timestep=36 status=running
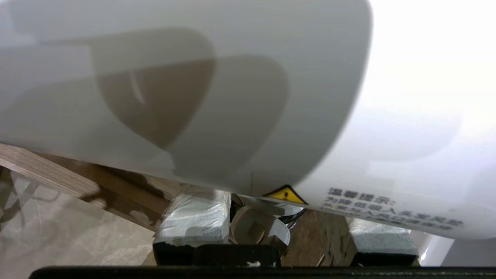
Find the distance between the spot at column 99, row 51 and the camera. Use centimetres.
I'd say 5.2cm.
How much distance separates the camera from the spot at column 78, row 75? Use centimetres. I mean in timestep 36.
It's about 5.5cm away.
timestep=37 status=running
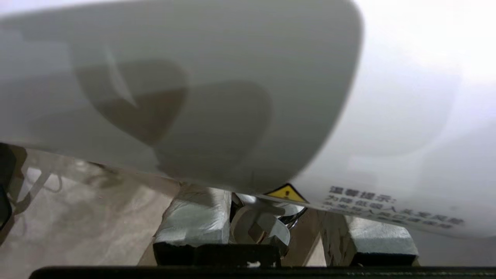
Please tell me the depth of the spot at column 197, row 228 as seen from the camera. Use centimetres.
Roughly 7.8cm from the viewpoint.
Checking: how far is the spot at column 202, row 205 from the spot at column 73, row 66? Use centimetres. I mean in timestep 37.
Looks like 5.5cm.
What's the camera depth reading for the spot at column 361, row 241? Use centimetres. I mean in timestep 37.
7.6cm.
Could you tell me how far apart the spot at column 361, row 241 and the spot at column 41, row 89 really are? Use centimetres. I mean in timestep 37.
I get 9.4cm.
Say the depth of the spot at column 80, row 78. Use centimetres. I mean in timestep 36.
Close to 5.5cm.
